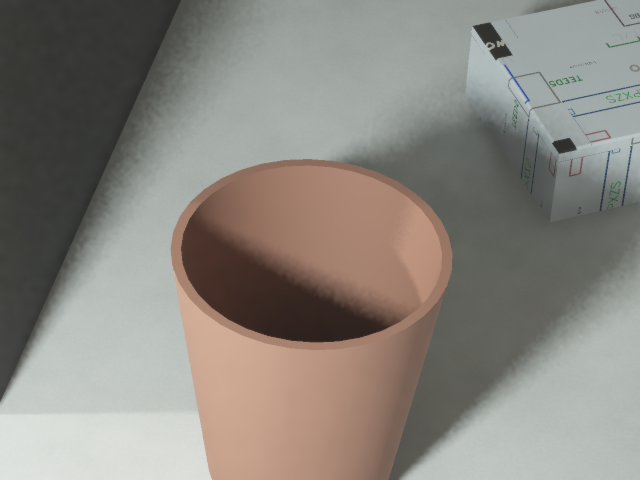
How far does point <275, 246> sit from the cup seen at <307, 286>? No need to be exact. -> 19 millimeters
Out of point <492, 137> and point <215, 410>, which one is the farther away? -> point <492, 137>
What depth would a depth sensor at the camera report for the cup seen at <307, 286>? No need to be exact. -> 832 millimeters
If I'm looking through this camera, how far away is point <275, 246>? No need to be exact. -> 822 millimeters
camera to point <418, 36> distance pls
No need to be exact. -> 999 millimeters
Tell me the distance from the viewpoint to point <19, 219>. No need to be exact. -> 832 millimeters
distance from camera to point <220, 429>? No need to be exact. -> 797 millimeters
